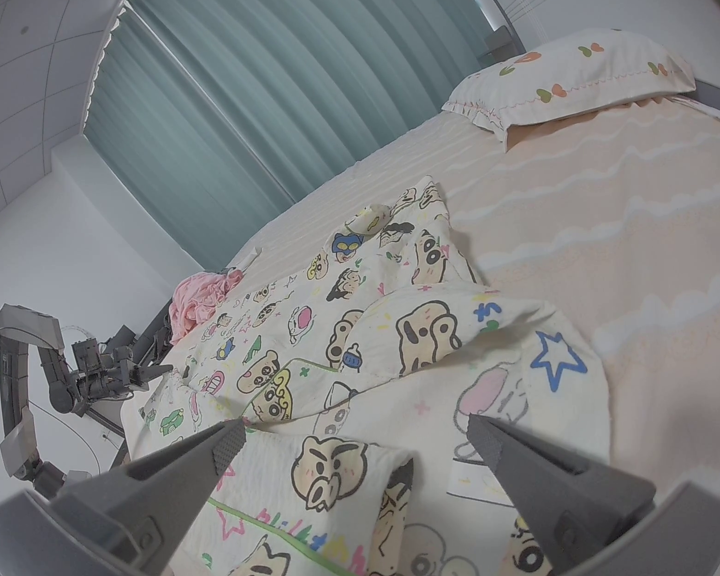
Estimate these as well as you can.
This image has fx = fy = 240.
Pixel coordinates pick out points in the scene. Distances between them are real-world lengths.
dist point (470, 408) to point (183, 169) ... 245 cm.
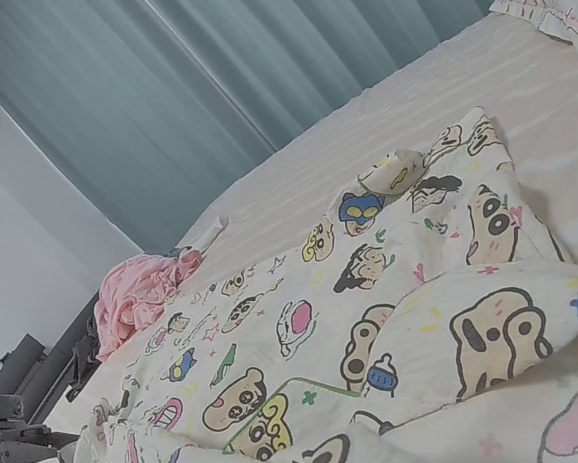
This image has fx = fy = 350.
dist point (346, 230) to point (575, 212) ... 18 cm.
